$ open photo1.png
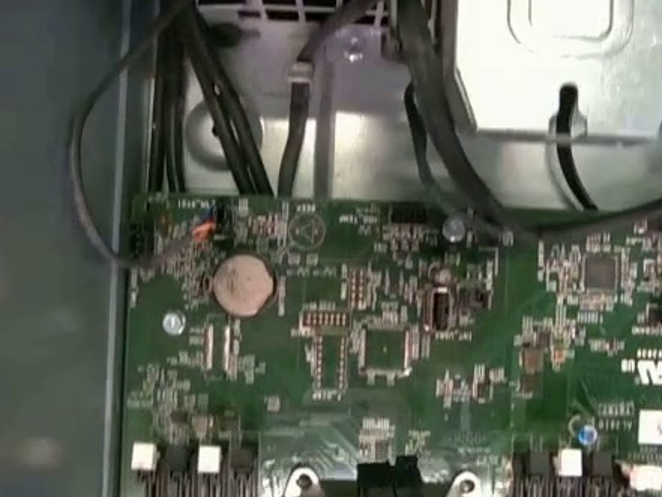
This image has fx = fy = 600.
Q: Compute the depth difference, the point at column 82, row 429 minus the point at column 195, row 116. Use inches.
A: -1.6
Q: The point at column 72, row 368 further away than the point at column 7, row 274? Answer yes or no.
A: Yes.
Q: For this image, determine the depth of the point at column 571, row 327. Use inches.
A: 8.0
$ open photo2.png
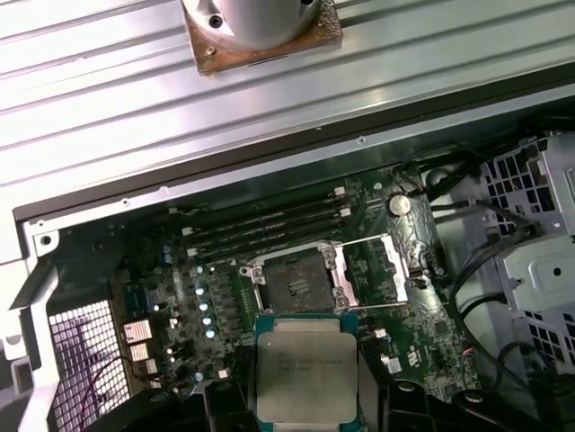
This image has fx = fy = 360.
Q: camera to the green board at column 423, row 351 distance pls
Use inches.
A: 13.3
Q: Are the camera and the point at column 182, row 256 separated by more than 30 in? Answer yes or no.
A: No.
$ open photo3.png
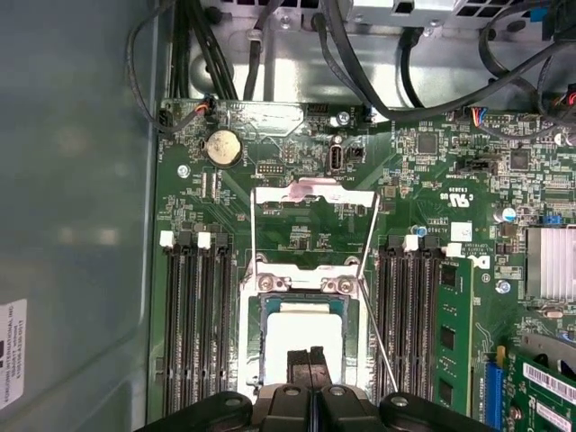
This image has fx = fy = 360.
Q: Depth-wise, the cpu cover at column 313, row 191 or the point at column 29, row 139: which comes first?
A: point at column 29, row 139
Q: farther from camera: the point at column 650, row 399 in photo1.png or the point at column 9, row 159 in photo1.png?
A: point at column 650, row 399 in photo1.png
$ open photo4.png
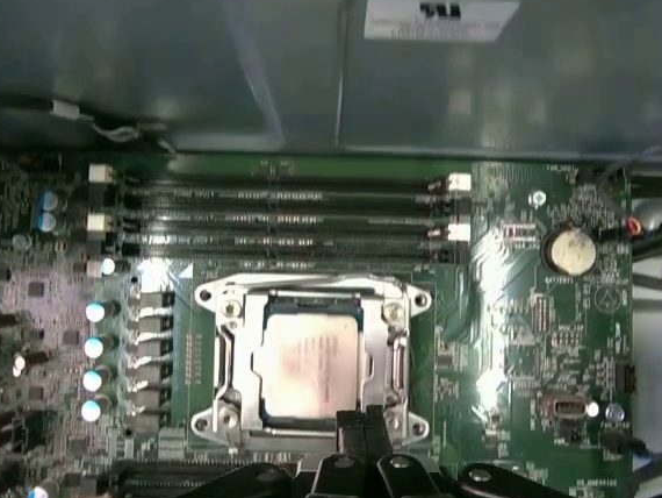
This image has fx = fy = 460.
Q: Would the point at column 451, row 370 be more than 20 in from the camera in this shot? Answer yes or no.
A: No.
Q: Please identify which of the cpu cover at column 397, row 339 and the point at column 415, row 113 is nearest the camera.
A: point at column 415, row 113
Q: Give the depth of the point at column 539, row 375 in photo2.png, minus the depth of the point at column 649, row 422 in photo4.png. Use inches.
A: 2.8
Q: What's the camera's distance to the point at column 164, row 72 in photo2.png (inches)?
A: 15.0
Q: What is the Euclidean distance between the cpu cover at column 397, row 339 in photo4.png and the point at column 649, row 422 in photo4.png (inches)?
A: 5.2
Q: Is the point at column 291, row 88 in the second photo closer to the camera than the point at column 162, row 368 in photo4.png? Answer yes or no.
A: No.
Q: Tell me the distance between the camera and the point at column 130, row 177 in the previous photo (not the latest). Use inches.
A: 7.2
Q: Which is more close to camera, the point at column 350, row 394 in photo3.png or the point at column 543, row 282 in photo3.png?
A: point at column 350, row 394 in photo3.png
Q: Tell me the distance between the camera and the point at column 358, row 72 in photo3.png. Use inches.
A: 6.5
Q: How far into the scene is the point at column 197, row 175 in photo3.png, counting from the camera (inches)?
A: 8.4
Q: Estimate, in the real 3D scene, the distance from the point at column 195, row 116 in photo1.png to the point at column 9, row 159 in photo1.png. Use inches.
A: 3.7
